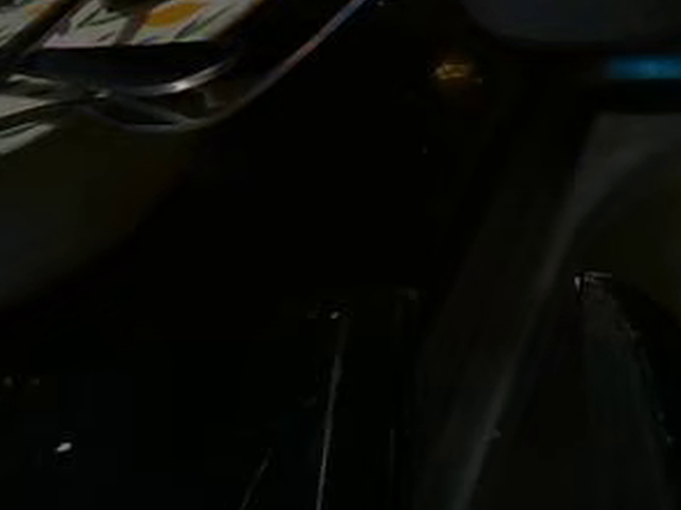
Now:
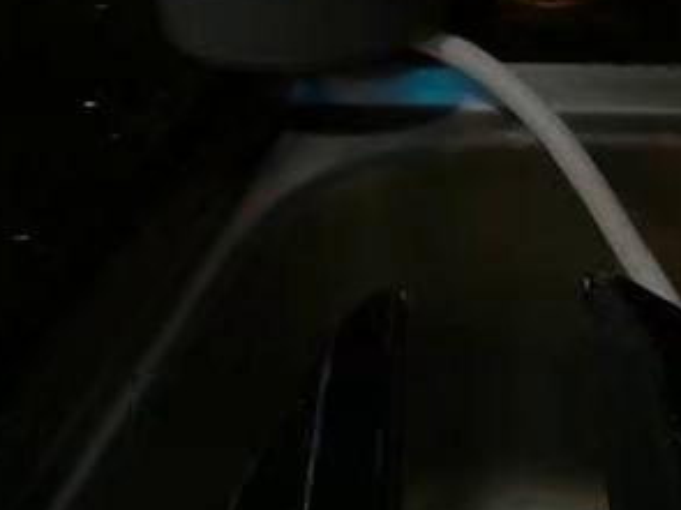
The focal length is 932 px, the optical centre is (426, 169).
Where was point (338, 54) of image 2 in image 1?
[665, 26]
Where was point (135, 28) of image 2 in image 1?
[432, 16]
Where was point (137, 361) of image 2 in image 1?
[502, 370]
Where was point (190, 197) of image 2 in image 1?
[526, 190]
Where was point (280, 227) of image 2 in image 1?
[614, 218]
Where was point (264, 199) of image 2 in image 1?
[594, 189]
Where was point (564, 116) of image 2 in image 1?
out of view
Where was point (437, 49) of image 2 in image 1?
out of view
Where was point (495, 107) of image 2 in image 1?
out of view
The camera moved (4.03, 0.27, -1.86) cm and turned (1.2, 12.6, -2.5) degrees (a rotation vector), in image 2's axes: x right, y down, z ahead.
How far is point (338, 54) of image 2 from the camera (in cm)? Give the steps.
In image 1: (665, 26)
Lens distortion: small
With the camera's turn undone = (665, 26) rotated by (-1.2, -12.6, 2.5) degrees = (460, 56)
Shift in x = 460 − 338 = 122 px
Pixels from centre = 460 − 426 = 34 px
Depth = (focal length × move right − pixels from centre × move ahead) ÷ shift = (932 × 4.03 − 34 × (-1.86)) ÷ 122 = (3755.96 − (-63.24)) ÷ 122 = 3819.2 ÷ 122 = 31.3 cm
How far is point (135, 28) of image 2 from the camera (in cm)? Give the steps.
In image 1: (432, 16)
Lens distortion: small
With the camera's turn undone = (432, 16) rotated by (-1.2, -12.6, 2.5) degrees = (231, 29)
Shift in x = 231 − 135 = 96 px
Pixels from centre = 231 − 426 = -195 px
Depth = (focal length × move right − pixels from centre × move ahead) ÷ shift = (932 × 4.03 − (-195) × (-1.86)) ÷ 96 = (3755.96 − 362.7) ÷ 96 = 3393.26 ÷ 96 = 35.3 cm
